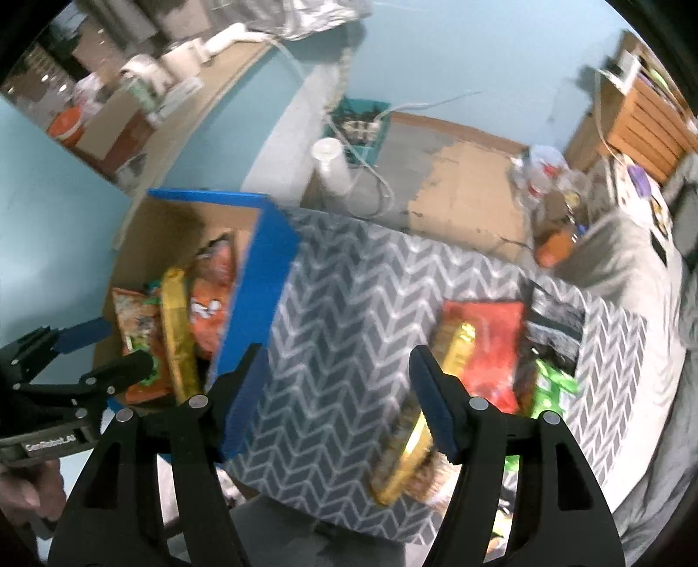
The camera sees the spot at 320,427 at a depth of 0.281 metres.
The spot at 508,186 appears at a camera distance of 1.011 metres.
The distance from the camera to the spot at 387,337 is 0.295 metres.
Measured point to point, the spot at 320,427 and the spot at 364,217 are 0.940 metres apart.
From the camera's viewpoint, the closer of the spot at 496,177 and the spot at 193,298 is the spot at 193,298.
